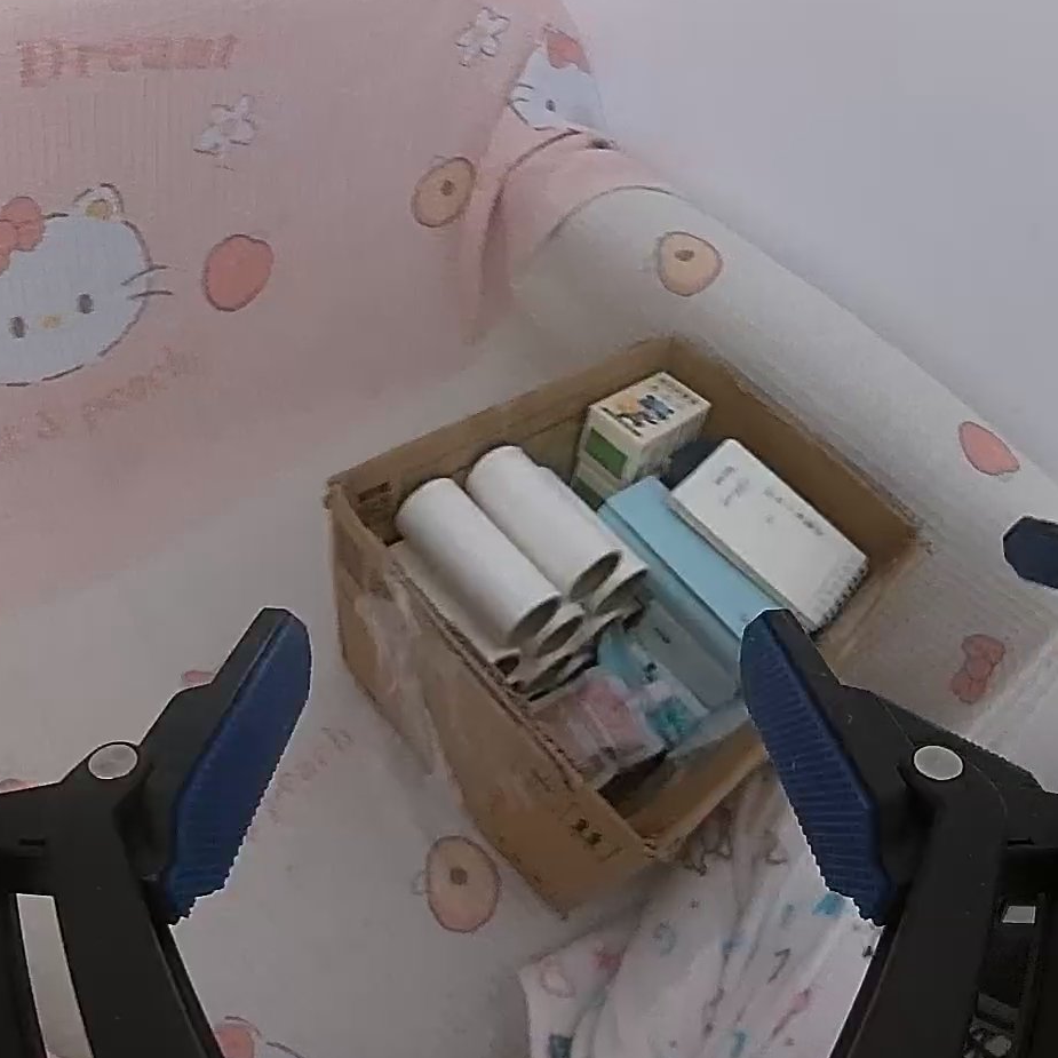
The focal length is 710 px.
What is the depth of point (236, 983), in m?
0.299
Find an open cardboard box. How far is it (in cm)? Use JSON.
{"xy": [437, 705], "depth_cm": 37.1}
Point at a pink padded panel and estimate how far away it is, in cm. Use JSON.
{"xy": [94, 224], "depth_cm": 40.7}
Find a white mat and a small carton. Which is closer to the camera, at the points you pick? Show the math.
White mat: at (368, 773), depth ≈ 42.6 cm
Small carton: at (649, 419), depth ≈ 48.5 cm
Comparison: 42.6 < 48.5
Closer to the camera: white mat
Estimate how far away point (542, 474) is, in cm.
43.3
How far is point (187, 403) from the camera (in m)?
0.519
